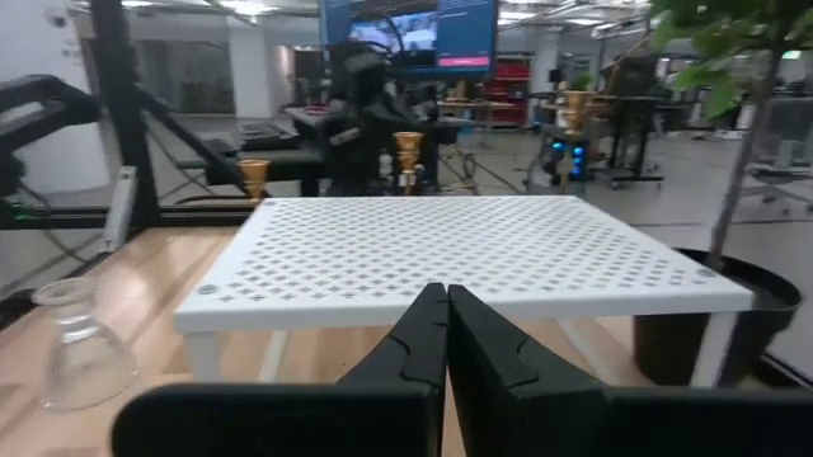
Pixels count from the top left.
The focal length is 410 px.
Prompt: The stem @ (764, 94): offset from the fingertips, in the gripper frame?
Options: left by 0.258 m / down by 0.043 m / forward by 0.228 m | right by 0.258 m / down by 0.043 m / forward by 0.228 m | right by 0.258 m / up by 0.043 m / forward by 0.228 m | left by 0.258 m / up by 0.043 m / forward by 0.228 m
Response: right by 0.258 m / up by 0.043 m / forward by 0.228 m

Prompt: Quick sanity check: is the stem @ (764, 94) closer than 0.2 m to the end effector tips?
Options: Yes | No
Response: No

